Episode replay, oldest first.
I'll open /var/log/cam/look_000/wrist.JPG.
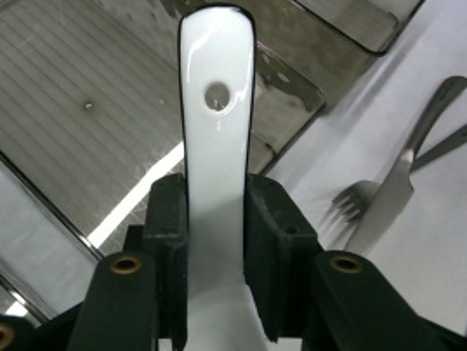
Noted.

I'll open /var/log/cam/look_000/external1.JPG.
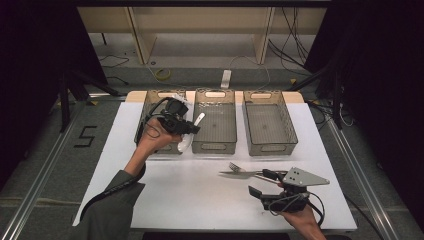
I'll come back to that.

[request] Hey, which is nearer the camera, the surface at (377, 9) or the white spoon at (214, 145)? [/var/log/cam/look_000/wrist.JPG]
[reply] The white spoon at (214, 145).
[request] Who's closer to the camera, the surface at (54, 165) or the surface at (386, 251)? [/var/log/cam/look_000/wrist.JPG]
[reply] The surface at (54, 165).
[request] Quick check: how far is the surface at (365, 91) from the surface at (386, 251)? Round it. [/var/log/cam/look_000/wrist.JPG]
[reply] 14 cm.
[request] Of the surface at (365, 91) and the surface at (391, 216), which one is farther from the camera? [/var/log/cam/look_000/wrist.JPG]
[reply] The surface at (365, 91).
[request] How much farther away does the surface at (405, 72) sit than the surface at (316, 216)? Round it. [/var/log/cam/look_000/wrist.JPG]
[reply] 8 cm.
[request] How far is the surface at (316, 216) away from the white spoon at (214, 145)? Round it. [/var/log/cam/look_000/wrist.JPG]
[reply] 21 cm.
